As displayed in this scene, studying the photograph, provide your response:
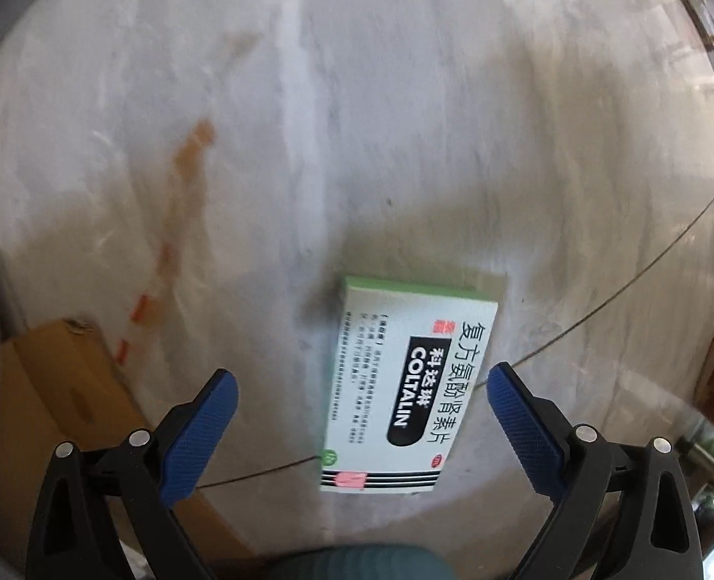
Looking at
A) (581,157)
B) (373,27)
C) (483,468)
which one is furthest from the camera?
(483,468)

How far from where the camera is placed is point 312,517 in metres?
0.185

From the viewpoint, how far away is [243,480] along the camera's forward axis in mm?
170

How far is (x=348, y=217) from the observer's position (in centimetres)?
13.1

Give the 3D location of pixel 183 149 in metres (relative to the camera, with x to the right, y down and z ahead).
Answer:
(-0.078, -0.062, 0.116)

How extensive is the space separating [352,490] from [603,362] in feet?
0.640

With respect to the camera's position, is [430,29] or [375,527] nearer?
[430,29]

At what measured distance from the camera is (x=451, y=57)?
0.372 feet

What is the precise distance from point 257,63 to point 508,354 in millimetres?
194

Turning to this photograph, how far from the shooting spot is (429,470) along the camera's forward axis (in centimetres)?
17.2

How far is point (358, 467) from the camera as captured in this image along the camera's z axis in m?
0.167

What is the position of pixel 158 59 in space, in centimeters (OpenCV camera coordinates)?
(-9.9, -11.2, 10.0)

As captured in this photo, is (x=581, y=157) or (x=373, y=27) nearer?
(x=373, y=27)

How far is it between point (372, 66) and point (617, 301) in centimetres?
20.5

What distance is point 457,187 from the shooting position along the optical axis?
13.1 centimetres

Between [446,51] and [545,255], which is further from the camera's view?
[545,255]

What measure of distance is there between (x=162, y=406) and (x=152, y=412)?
0.039ft

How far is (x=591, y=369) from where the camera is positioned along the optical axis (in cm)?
17.0

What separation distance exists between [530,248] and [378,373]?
99mm

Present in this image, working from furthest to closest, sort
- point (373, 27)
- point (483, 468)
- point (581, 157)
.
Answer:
point (483, 468) → point (581, 157) → point (373, 27)

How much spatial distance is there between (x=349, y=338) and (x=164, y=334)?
3.75 inches

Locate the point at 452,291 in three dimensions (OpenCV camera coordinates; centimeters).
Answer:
(4.5, 0.1, 14.3)

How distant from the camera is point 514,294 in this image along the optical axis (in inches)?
5.83
